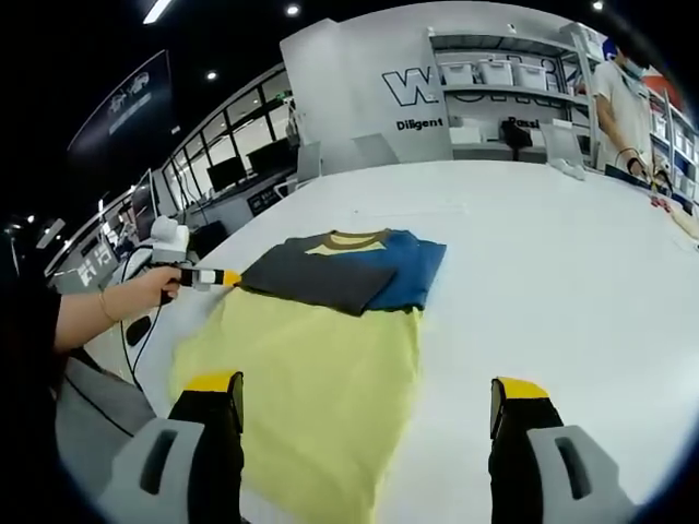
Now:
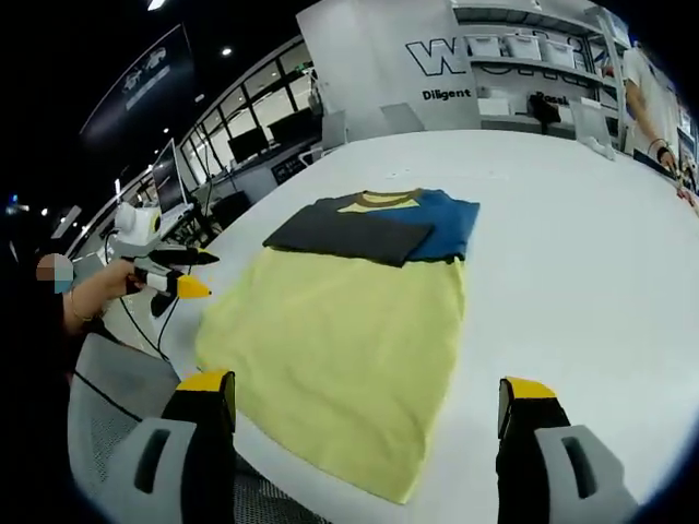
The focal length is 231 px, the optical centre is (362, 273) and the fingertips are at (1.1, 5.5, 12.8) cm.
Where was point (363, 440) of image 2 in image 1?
[319, 487]
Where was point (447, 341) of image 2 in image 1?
[401, 396]
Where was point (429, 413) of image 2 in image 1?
[380, 465]
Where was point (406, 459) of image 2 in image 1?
[358, 506]
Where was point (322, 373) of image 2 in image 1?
[283, 422]
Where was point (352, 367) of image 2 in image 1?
[309, 415]
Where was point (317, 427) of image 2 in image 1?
[277, 470]
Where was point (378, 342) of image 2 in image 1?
[336, 395]
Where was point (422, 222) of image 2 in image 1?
[385, 267]
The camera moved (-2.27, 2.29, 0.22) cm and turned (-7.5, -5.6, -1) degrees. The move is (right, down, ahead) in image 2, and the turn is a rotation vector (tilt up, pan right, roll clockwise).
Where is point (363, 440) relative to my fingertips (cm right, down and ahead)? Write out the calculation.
Same point in image 1: (319, 487)
Lens distortion: too large to triangulate
Depth by eye ~ 14.1 cm
Right of the camera ~ 0.1 cm
Down from the camera ~ 12.6 cm
Offset = (right, down, depth) - fingertips = (0.1, 12.6, 14.1) - (1.1, 5.5, 12.8) = (-1.0, 7.1, 1.3) cm
Between the fingers? no
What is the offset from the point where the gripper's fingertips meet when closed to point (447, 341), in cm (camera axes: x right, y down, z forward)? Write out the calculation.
Same point in image 1: (401, 396)
Lens distortion: too large to triangulate
Depth by eye ~ 18.5 cm
Right of the camera ~ 7.4 cm
Down from the camera ~ 5.9 cm
Offset = (right, down, depth) - fingertips = (7.4, 5.9, 18.5) - (1.1, 5.5, 12.8) = (6.3, 0.4, 5.7) cm
Between the fingers? no
